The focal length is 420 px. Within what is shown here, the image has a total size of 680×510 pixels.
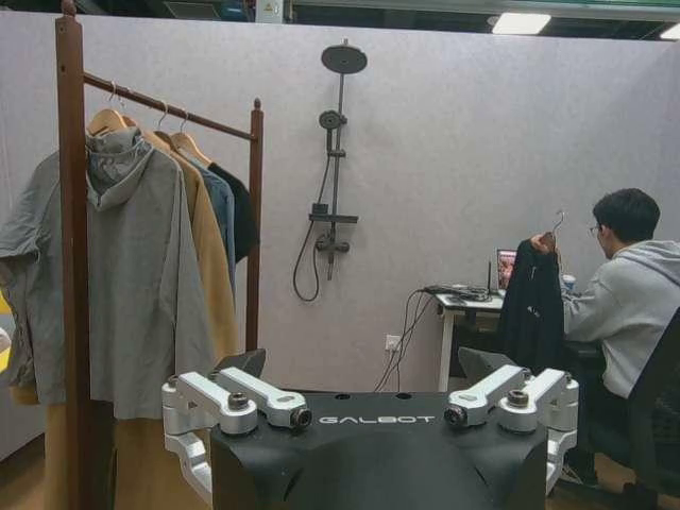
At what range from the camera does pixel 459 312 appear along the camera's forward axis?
2.171m

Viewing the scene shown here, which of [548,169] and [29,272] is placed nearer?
[29,272]

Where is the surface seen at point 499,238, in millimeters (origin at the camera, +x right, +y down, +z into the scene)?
(917, -135, 2427)

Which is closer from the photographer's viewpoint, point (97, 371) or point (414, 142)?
point (97, 371)

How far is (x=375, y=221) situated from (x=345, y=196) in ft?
0.745

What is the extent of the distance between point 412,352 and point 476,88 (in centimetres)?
155.1

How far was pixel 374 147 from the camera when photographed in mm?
2397

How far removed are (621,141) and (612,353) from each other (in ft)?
4.939

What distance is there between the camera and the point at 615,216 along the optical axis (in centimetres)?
151.0

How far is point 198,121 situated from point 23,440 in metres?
1.607

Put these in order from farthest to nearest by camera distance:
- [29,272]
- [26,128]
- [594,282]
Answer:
[26,128]
[594,282]
[29,272]

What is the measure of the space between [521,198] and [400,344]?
110.3 cm

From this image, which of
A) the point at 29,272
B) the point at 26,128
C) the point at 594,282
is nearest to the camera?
the point at 29,272

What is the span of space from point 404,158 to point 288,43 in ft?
3.038

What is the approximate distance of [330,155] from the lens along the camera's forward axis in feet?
7.672

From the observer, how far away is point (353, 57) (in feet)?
6.555

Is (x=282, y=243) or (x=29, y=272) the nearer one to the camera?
(x=29, y=272)

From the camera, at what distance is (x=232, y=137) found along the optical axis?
2.379 m

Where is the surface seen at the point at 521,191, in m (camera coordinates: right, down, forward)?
(1.029, -0.402, 2.395)

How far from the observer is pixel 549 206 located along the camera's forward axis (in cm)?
239.8

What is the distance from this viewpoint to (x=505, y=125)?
2.361 meters

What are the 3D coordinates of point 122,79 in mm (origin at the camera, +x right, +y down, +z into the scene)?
(-1262, -1053, 2387)

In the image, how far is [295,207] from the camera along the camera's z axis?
244.4cm
